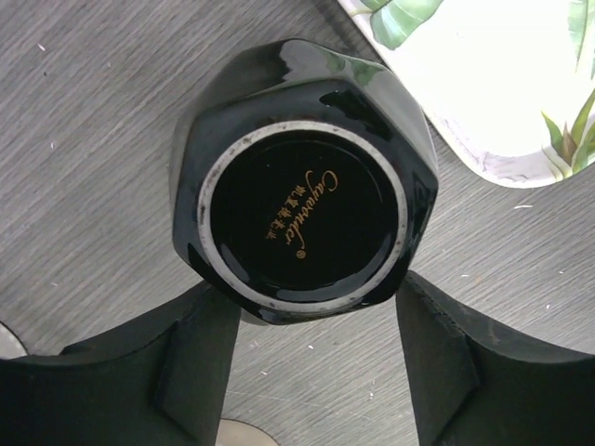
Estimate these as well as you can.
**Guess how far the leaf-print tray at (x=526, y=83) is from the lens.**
7.0 in

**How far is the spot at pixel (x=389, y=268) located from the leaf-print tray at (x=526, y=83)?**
5.5 in

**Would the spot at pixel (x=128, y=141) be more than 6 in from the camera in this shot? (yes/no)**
yes

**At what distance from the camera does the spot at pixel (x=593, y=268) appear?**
8.6 in

